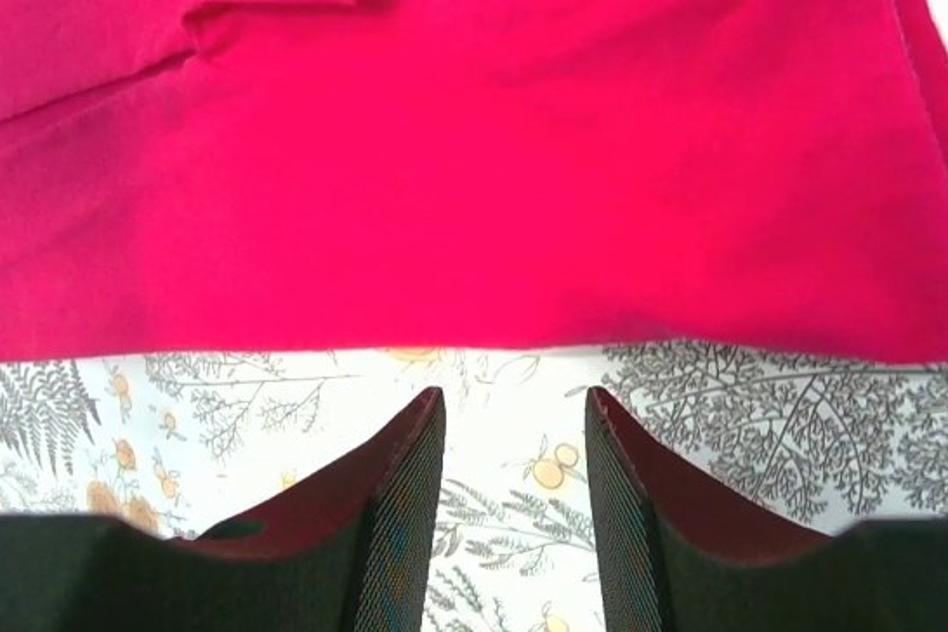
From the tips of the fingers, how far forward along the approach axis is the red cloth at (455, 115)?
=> Approx. 10.3 cm.
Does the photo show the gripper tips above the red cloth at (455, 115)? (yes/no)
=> No.
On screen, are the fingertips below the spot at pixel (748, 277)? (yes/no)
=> Yes.
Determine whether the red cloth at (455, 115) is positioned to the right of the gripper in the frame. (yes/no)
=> No
